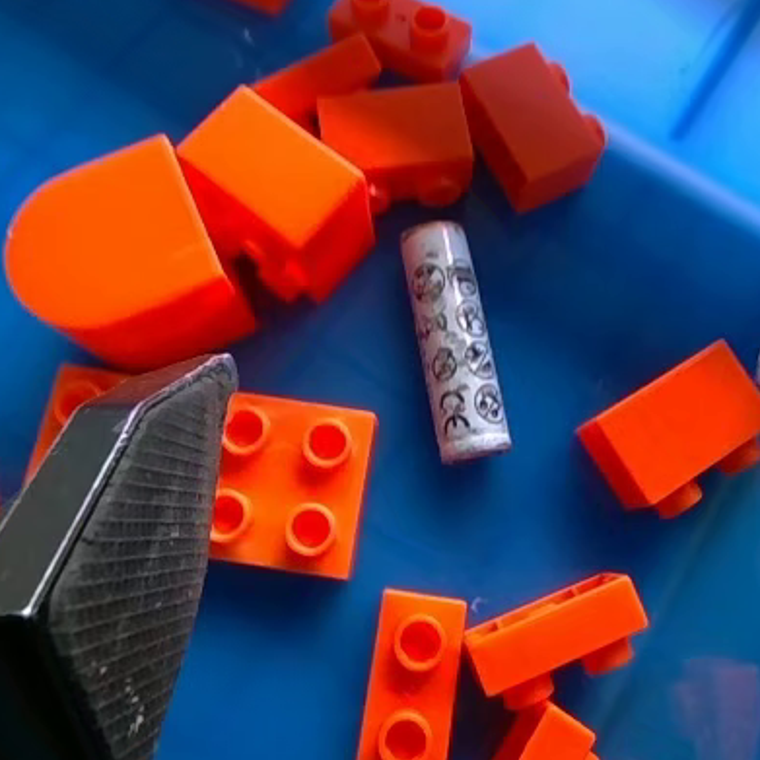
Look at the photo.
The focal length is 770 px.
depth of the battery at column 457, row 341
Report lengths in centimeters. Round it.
approximately 15 cm
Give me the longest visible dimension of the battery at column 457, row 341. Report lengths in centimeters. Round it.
approximately 5 cm
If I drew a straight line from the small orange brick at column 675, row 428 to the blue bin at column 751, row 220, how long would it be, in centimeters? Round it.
approximately 6 cm
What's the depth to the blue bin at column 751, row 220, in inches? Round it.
approximately 7 in
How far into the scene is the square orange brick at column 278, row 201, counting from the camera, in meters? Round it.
approximately 0.14 m
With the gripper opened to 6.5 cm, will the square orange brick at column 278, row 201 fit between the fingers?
yep
